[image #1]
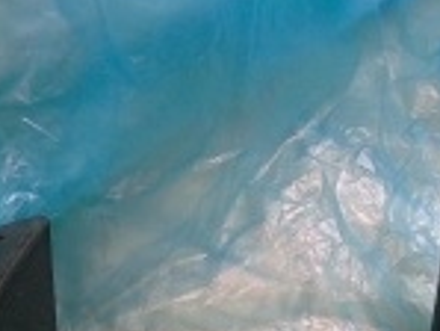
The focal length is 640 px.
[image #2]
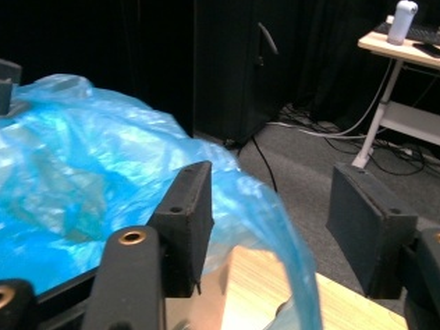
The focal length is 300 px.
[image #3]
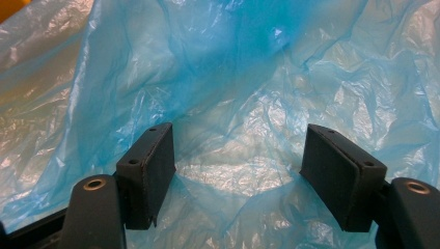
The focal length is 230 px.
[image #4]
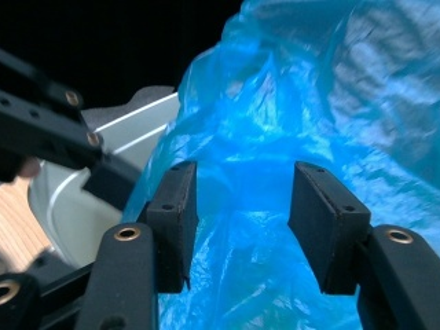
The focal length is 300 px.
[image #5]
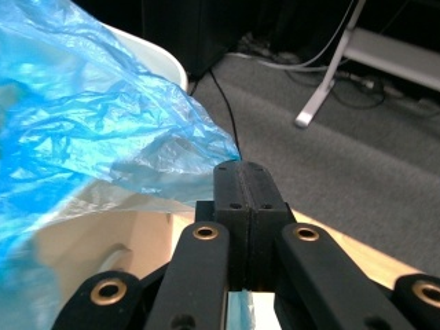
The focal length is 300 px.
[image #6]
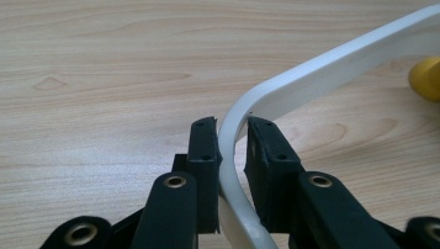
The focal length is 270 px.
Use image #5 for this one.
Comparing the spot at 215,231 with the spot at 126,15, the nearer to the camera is the spot at 215,231.
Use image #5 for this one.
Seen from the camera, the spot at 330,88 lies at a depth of 179.0 cm.
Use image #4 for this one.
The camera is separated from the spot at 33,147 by 12.2 cm.
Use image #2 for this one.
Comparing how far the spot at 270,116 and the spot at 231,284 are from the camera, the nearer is the spot at 231,284.
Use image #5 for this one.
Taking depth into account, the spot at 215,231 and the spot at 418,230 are 140.1 cm apart.
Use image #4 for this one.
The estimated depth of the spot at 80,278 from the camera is 6.6 cm.
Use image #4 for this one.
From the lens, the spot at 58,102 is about 13.2 cm away.
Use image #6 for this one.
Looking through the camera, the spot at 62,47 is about 20.4 cm away.
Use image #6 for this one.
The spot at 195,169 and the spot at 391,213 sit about 17.1 cm from each other.
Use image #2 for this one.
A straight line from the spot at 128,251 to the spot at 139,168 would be 16.0 cm long.
